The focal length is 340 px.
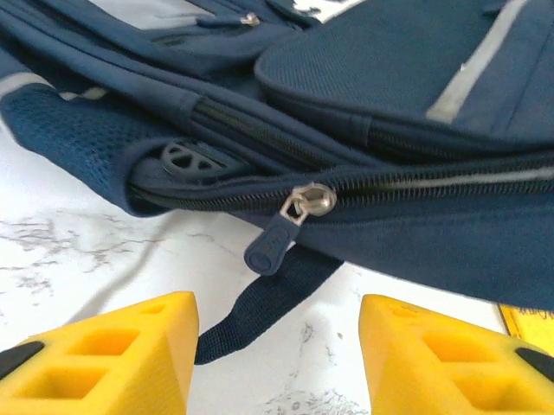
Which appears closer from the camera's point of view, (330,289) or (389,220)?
(389,220)

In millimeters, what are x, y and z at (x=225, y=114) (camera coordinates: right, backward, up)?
(-21, -139, 37)

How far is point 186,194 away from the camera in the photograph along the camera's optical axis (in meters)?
0.121

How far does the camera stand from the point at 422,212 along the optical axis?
108 millimetres

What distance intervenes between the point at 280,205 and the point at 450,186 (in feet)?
0.175

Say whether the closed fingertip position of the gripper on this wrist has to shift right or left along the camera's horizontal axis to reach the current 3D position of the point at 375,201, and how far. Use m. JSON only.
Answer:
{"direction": "right", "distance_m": 0.031}

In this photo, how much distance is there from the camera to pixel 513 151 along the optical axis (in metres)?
0.107

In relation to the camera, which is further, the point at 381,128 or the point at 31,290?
the point at 31,290

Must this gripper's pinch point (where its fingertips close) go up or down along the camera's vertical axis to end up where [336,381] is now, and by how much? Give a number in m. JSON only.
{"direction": "down", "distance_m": 0.085}

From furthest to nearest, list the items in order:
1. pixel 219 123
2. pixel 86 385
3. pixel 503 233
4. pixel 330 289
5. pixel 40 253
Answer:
1. pixel 330 289
2. pixel 40 253
3. pixel 219 123
4. pixel 503 233
5. pixel 86 385

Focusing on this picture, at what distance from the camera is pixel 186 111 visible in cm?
14.3

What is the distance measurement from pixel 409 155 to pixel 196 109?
8.7 centimetres

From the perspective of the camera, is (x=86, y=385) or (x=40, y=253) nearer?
(x=86, y=385)

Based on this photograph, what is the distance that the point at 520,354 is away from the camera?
0.061m

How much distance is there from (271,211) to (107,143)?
0.235 ft

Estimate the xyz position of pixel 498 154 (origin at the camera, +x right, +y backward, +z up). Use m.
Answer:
(0.073, -0.110, 0.017)

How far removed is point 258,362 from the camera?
0.206m

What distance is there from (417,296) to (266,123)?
226mm

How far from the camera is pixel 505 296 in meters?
0.117

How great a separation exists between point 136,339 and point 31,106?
0.129 metres

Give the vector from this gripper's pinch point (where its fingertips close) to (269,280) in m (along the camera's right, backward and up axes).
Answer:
(-0.003, -0.041, 0.000)

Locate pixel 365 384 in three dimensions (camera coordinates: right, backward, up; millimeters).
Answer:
(61, -227, -120)

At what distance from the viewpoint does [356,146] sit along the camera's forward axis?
13.2 cm

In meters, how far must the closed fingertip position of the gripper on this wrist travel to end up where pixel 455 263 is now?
0.064

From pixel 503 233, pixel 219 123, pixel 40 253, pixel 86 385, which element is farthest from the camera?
pixel 40 253

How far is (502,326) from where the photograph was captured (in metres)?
0.312

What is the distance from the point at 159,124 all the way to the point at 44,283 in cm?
11.0
